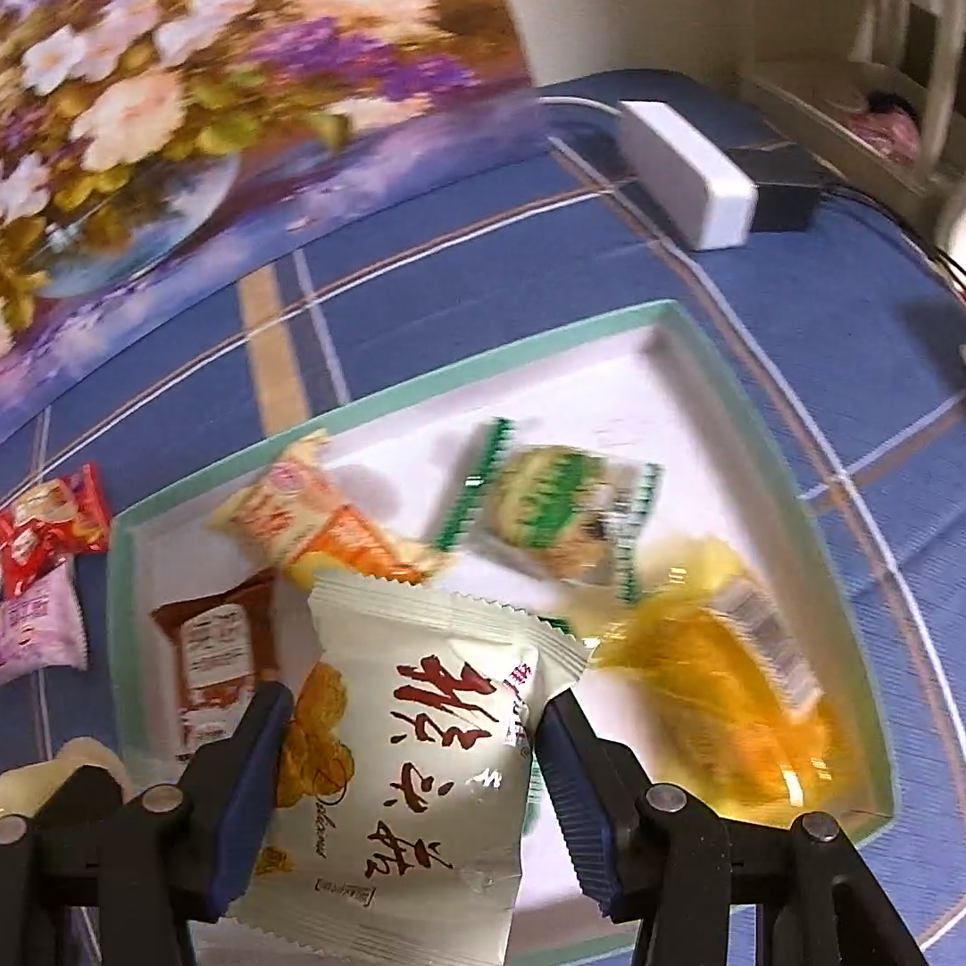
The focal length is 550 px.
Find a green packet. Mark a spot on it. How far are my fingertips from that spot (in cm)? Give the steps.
Where the fingertips would meet: pixel (410, 698), depth ≈ 12.9 cm
Green packet: pixel (558, 512), depth ≈ 19.4 cm
Forward = object depth − fingertip depth = 19.4 − 12.9 = 6.5 cm
Right of the fingertips ≈ 5.4 cm
Down from the fingertips ≈ -4.9 cm
Total distance = √(forward² + right² + down²) = √(6.5² + 5.4² + (-4.9)²) = 9.8 cm
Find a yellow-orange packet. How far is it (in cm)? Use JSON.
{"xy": [295, 517], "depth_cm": 21.1}
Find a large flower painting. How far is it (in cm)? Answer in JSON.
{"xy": [37, 146], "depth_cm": 21.3}
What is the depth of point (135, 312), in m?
0.337
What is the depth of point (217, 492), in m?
0.259
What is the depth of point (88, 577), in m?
0.293
